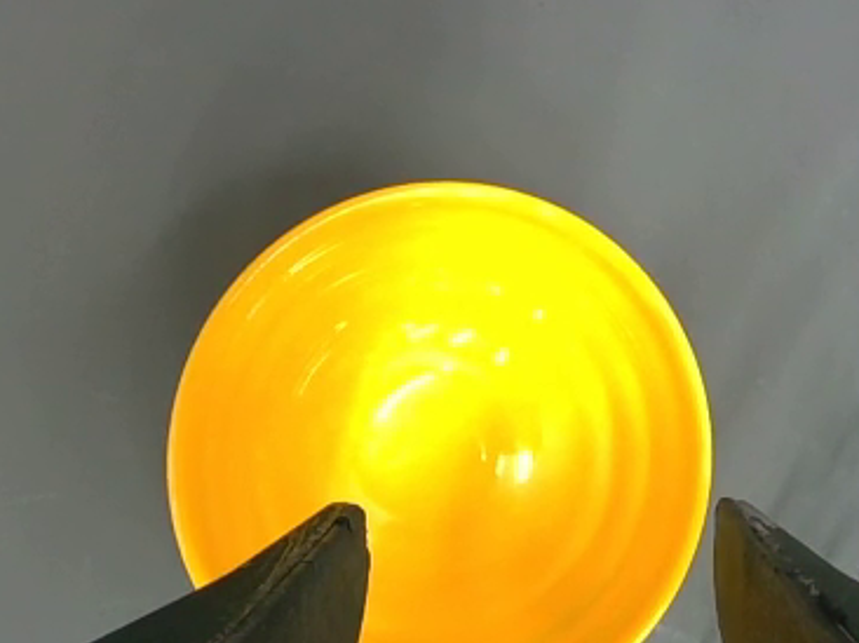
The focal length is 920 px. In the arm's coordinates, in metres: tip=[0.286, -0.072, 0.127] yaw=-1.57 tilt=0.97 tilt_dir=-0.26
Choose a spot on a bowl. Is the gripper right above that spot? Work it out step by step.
Bowl: at (437, 428)
Where the gripper would land: (414, 496)
Error right in the image ≈ 0.006 m
Error up in the image ≈ 0.018 m
Image right, in the arm's axes = (cos(yaw), sin(yaw)) = (cos(-1.57), sin(-1.57)) = (0.001, -1.000)
Image up, in the arm's axes = (-sin(yaw), cos(yaw)) = (1.000, 0.001)
Move = error right × image right + error up × image up = 0.006 × (0.001, -1.000) + 0.018 × (1.000, 0.001) = (0.018, -0.006) m
Target = tip + move = (0.286, -0.072) + (0.018, -0.006) = (0.304, -0.078) m
Distance to move = √(0.018² + (-0.006)²) = 0.019 m
Lined up (within 0.02 m)? 0.019 < 0.02, so yes
